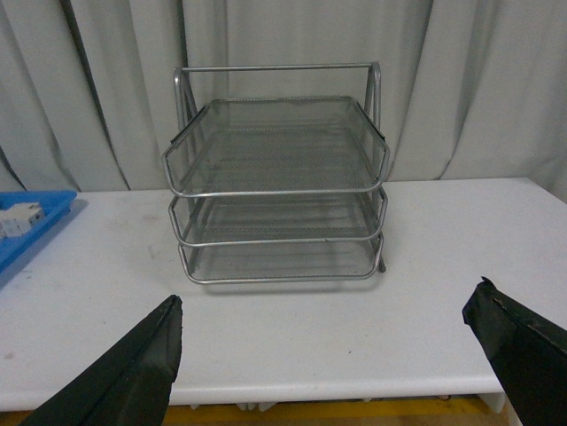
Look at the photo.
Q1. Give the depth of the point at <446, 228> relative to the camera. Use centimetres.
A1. 60.5cm

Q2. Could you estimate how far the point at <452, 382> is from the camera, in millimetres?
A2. 363mm

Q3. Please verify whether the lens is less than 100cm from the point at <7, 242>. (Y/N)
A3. Y

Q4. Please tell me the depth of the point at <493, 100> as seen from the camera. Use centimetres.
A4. 65.4cm

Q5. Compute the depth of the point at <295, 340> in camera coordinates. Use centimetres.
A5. 41.4cm

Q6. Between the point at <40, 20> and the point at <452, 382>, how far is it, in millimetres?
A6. 794mm

